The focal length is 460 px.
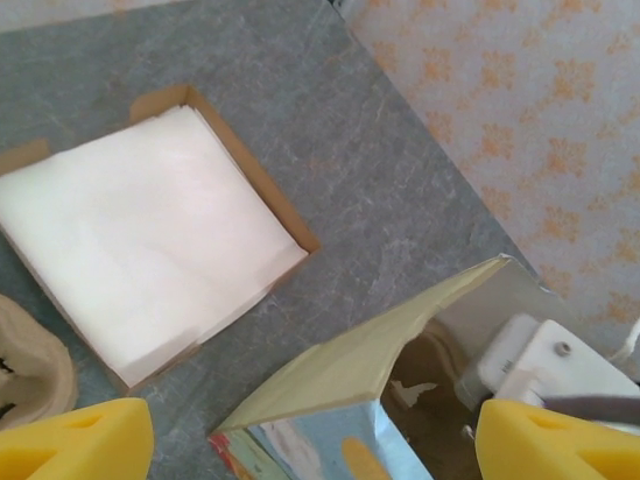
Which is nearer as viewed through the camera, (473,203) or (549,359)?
(549,359)

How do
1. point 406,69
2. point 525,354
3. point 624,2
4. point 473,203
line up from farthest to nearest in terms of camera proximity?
1. point 406,69
2. point 473,203
3. point 624,2
4. point 525,354

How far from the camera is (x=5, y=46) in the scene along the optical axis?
0.441 m

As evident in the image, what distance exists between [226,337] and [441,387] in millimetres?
210

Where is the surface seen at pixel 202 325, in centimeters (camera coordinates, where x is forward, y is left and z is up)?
(37.7, 9.8, -7.1)

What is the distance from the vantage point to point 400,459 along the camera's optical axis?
5.87 inches

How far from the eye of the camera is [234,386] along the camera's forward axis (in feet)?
1.320

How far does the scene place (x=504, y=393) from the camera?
162 mm

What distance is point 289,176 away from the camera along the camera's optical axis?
51.9 cm

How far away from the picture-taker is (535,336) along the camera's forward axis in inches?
7.05

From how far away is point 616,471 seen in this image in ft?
0.234

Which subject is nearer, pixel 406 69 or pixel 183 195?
pixel 183 195

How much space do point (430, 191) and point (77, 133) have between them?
41.6cm

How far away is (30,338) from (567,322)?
0.299 m

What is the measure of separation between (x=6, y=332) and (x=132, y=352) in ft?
0.310

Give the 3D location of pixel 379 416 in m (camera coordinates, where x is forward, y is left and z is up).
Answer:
(0.145, -0.019, -0.056)

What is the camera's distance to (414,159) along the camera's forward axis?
61.7 centimetres

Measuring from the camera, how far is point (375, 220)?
54.5 cm

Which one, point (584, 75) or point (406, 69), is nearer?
point (584, 75)

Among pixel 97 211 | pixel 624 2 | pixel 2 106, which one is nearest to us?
pixel 97 211

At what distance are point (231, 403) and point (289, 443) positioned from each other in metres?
0.190

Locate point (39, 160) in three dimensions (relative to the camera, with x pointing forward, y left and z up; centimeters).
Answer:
(37.7, 23.6, 6.7)

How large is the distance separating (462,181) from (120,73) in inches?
17.57
